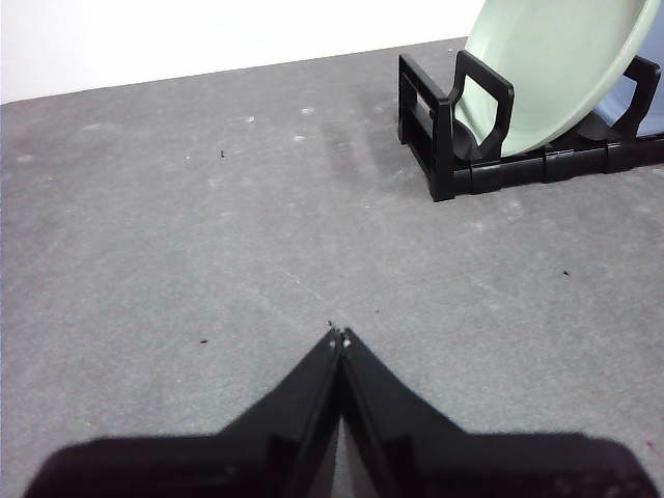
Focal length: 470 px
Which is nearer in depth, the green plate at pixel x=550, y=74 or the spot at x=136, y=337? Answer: spot at x=136, y=337
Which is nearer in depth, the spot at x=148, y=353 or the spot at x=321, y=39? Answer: spot at x=148, y=353
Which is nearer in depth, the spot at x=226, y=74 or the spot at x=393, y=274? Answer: spot at x=393, y=274
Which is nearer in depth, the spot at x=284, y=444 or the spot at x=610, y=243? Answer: spot at x=284, y=444
